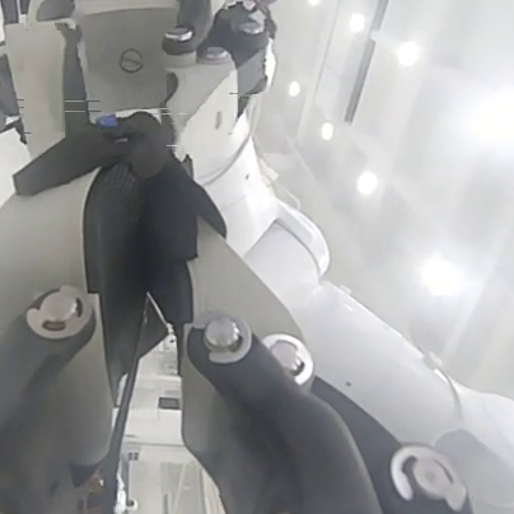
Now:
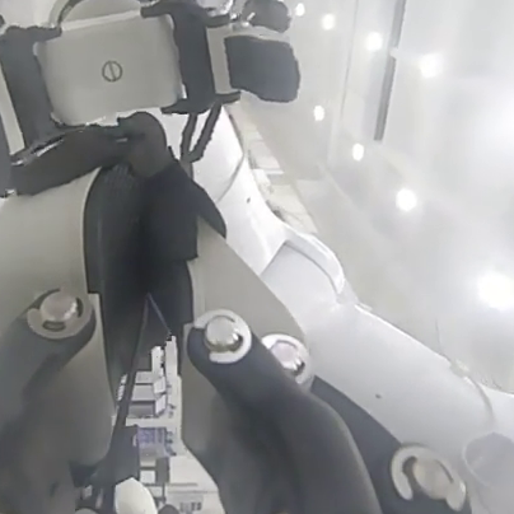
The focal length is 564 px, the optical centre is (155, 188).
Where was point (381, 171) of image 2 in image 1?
[347, 152]
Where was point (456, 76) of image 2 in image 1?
[431, 67]
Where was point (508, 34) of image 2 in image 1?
[487, 31]
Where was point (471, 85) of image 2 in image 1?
[445, 78]
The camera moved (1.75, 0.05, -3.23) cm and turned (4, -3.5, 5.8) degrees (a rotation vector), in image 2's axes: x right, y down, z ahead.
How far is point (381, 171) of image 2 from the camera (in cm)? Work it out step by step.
Same point in image 1: (347, 152)
Lens distortion: small
With the camera's turn undone = (347, 152) rotated by (-4, 3.5, -5.8) degrees = (383, 170)
Disparity in x = 383 - 381 = 2 px, too small to triangulate
Depth by eye: about 623.8 cm
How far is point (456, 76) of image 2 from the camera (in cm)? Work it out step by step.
Same point in image 1: (431, 67)
Lens distortion: small
With the camera's turn undone = (431, 67) rotated by (-4, 3.5, -5.8) degrees = (459, 75)
Disparity in x = 459 - 456 = 3 px, too small to triangulate
Depth by eye: about 532.7 cm
